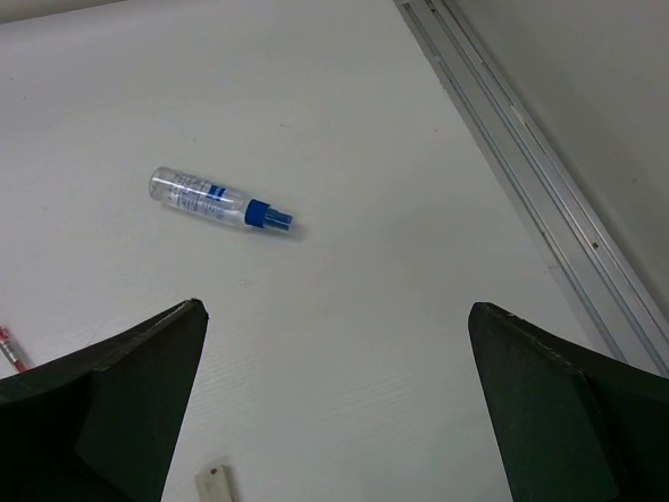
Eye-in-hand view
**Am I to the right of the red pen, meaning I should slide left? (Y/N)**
Y

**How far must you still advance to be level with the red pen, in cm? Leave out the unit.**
9.1

